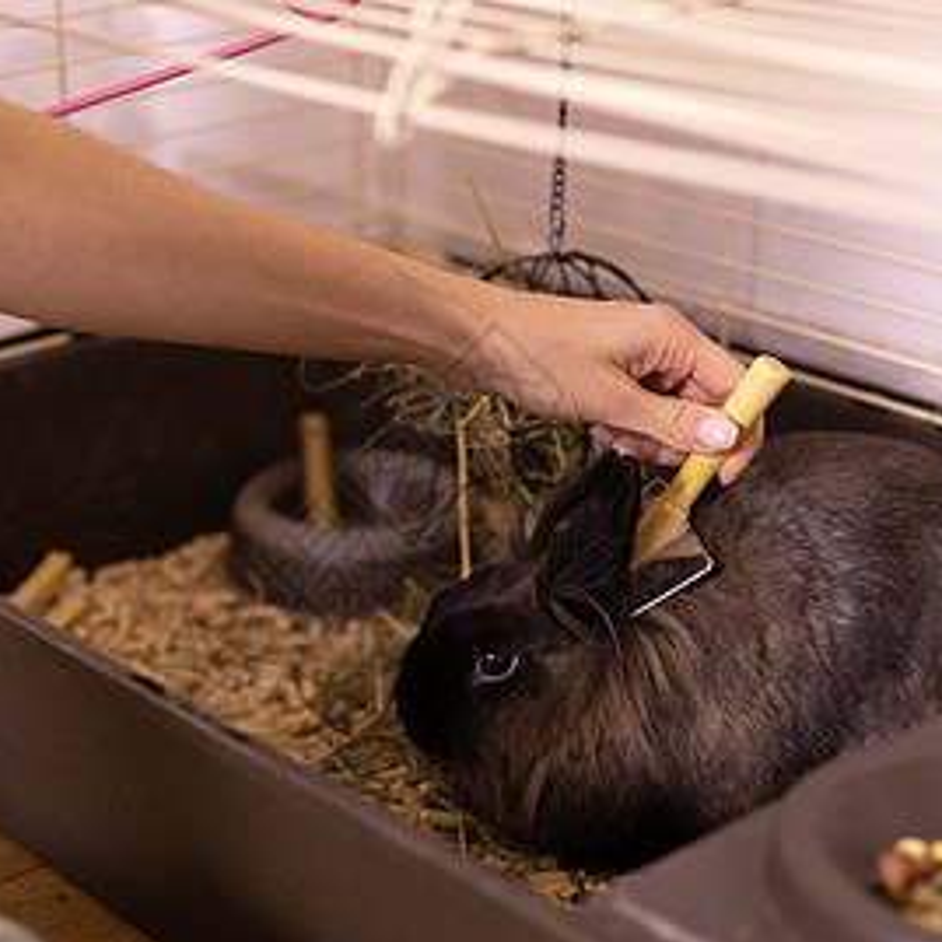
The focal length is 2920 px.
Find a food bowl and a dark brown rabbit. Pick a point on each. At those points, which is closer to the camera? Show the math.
Food bowl: pixel (351, 548), depth ≈ 160.7 cm
Dark brown rabbit: pixel (716, 656), depth ≈ 131.2 cm
Comparison: 131.2 < 160.7
Closer: dark brown rabbit
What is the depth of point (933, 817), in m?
1.090
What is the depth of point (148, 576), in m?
1.698
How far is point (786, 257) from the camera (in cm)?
165.8
